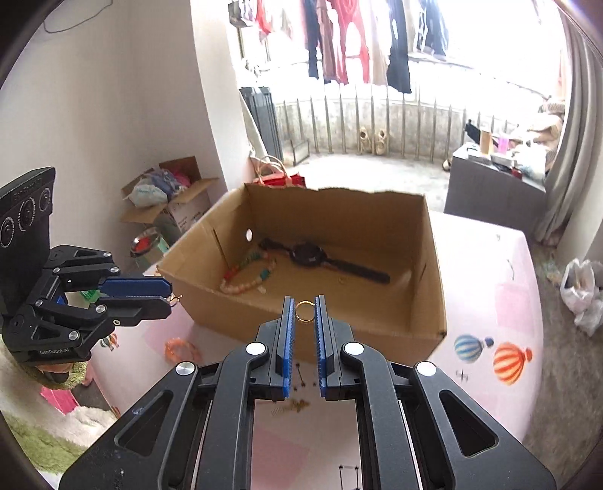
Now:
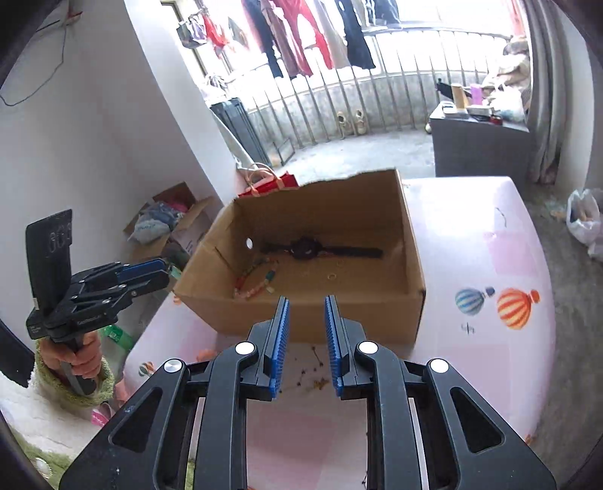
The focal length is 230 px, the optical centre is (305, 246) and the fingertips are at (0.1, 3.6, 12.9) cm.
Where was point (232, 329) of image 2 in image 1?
[211, 321]
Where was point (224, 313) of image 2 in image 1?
[206, 303]
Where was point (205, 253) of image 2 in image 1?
[202, 233]
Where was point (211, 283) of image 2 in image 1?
[200, 267]
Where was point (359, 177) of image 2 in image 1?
[386, 195]
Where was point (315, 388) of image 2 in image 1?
[292, 409]
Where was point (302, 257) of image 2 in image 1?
[303, 263]
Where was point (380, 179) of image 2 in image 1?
[407, 202]
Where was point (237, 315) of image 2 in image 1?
[219, 308]
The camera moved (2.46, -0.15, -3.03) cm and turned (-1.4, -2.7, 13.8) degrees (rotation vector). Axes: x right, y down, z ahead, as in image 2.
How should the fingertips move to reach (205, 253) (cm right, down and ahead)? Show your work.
In image 1: (202, 233)
Lens distortion: small
Without the rotation = (202, 233) rotated by (1.4, 2.7, -13.8) degrees = (214, 251)
Parallax in x = 214 − 205 = 9 px, too small to triangulate
Estimated depth ≈ 33.7 cm
Right of the camera ≈ -15.6 cm
Down from the camera ≈ 1.2 cm
From the fingertips = (right, down, depth) − fingertips = (-15.6, 1.2, 33.7) − (0.1, 3.6, 12.9) = (-15.7, -2.4, 20.8) cm
Between the fingers? no
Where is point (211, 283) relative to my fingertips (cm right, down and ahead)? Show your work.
In image 1: (200, 267)
Lens distortion: small
Without the rotation = (200, 267) rotated by (1.4, 2.7, -13.8) degrees = (220, 284)
Parallax in x = 220 − 211 = 9 px, too small to triangulate
Estimated depth ≈ 34.0 cm
Right of the camera ≈ -14.9 cm
Down from the camera ≈ 6.0 cm
From the fingertips = (right, down, depth) − fingertips = (-14.9, 6.0, 34.0) − (0.1, 3.6, 12.9) = (-15.0, 2.4, 21.1) cm
Between the fingers? no
